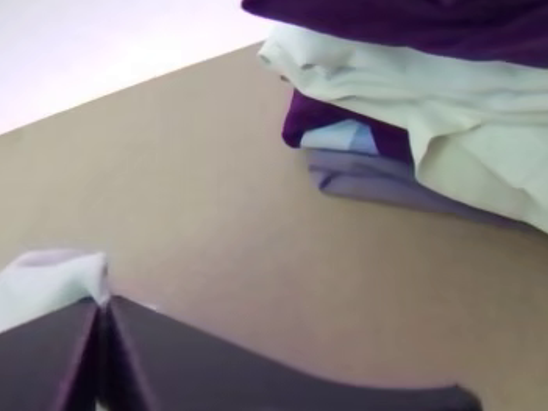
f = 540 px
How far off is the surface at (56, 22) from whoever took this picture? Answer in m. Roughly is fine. 0.47 metres
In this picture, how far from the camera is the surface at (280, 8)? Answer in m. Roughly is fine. 0.24 metres
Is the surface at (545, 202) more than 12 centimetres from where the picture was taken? yep
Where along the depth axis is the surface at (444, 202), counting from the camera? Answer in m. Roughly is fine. 0.32 metres
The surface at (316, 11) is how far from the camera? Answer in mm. 233 millimetres
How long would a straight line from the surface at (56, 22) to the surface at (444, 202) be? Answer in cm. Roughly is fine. 39 centimetres
